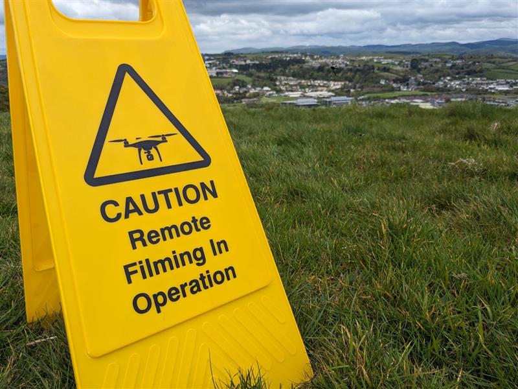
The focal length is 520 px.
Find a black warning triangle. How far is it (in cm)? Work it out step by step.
Position in the image: (106, 127)
Endpoints: (110, 91), (163, 174)
Size in pixels = √((163 − 110)² + (174 − 91)²) = 98 px
True size ≈ 14.0 cm
Distance from the camera = focal length × true size ÷ size in pixels = 520 × 14.0 ÷ 98 = 74.3 cm
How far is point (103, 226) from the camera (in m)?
0.704
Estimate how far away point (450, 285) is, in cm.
83.5
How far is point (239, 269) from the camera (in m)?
0.755
